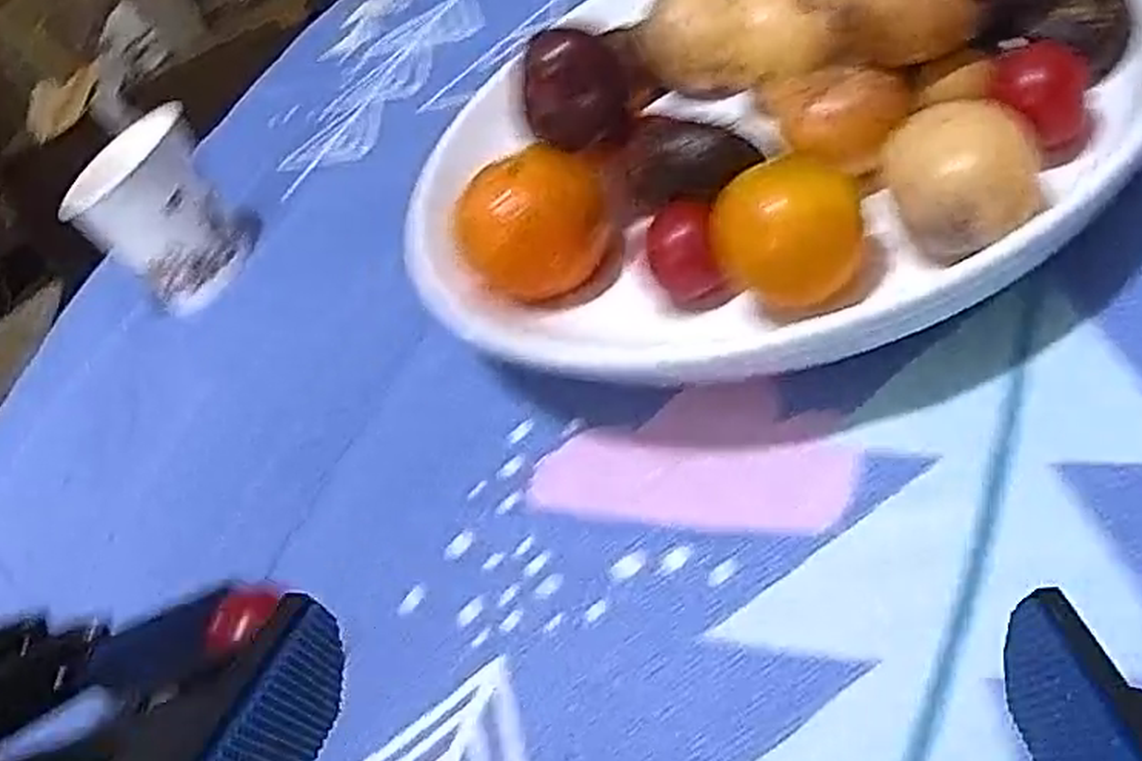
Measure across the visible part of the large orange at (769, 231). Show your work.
True span ≈ 3.8 cm
Edge pixels: (711, 231), (864, 231)
Span in pixels = 864 - 711 = 153 px
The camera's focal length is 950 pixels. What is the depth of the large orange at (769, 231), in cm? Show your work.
Distance from the camera = focal length · true span / span in pixels = 950 · 3.8 / 153 = 23.6 cm
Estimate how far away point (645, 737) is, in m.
0.191
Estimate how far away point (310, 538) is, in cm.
27.7
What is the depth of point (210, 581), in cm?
28.3
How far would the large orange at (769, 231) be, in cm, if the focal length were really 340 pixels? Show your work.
Distance from the camera = focal length · true span / span in pixels = 340 · 3.8 / 153 = 8.4 cm
